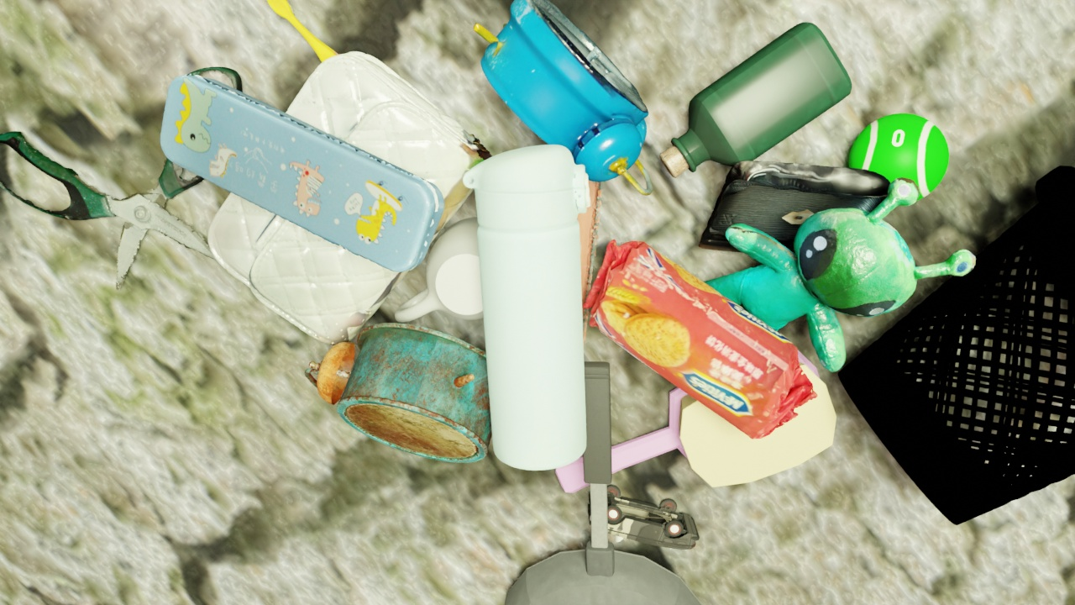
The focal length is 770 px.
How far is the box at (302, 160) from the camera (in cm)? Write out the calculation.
Opposite edges: (164, 103), (434, 236)
Actual size parallel to the image plane ≈ 19.7 cm
Apparent size = sqrt((434 - 164)^2 + (236 - 103)^2) = 301 px
Depth = focal length * actual size / apparent size = 770 * 19.7 / 301 = 50.4 cm
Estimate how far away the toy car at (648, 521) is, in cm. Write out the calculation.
Opposite edges: (607, 509), (697, 531)
Actual size parallel to the image plane ≈ 7.8 cm
Apparent size = sqrt((697 - 607)^2 + (531 - 509)^2) = 93 px
Depth = focal length * actual size / apparent size = 770 * 7.8 / 93 = 64.6 cm
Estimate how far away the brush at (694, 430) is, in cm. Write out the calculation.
Opposite edges: (558, 478), (832, 402)
Actual size parallel to the image plane ≈ 22.9 cm
Apparent size = sqrt((832 - 558)^2 + (478 - 402)^2) = 284 px
Depth = focal length * actual size / apparent size = 770 * 22.9 / 284 = 62.1 cm
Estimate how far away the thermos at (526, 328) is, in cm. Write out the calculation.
Opposite edges: (520, 148), (554, 469)
Actual size parallel to the image plane ≈ 21.1 cm
Apparent size = sqrt((554 - 520)^2 + (469 - 148)^2) = 323 px
Depth = focal length * actual size / apparent size = 770 * 21.1 / 323 = 50.3 cm
